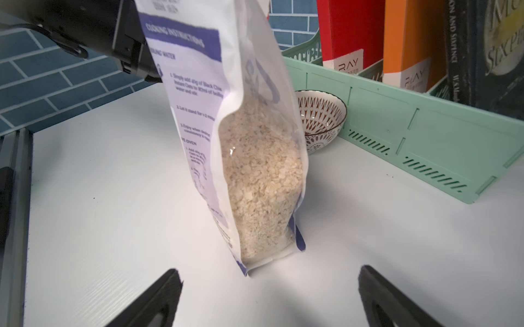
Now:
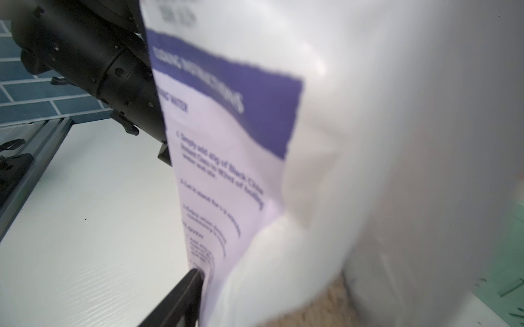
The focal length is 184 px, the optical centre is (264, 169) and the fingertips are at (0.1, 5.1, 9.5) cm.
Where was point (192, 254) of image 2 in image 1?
[191, 161]
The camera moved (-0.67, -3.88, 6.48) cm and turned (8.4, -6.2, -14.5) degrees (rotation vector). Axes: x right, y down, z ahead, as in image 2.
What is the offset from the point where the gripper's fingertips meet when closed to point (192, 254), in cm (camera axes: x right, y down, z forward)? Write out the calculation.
Same point in image 1: (191, 161)
Lens distortion: small, but non-square pixels can throw off triangulation
Depth ≈ 10.3 cm
Right of the camera ≈ -4.1 cm
Down from the camera ≈ 4.4 cm
Offset = (right, down, depth) − fingertips = (-4.1, 4.4, 10.3) − (0.1, 5.1, 9.5) = (-4.2, -0.7, 0.8) cm
Between the fingers? maybe
